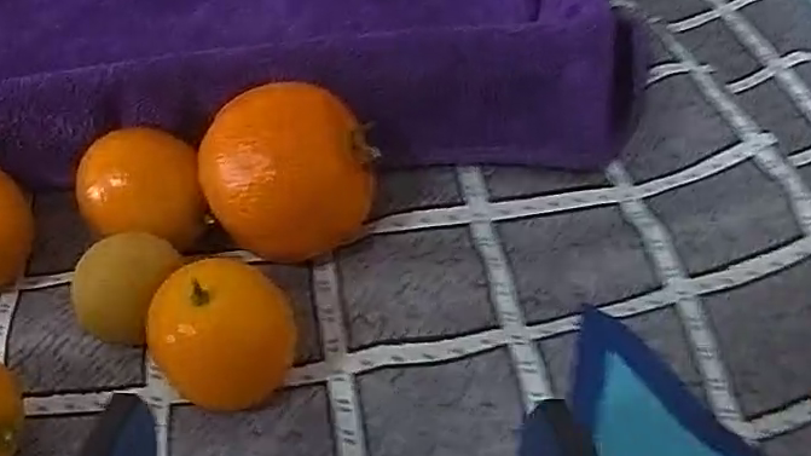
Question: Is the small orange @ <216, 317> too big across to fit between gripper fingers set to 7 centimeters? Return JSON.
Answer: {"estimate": false}

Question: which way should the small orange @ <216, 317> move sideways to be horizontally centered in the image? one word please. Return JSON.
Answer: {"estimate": "right"}

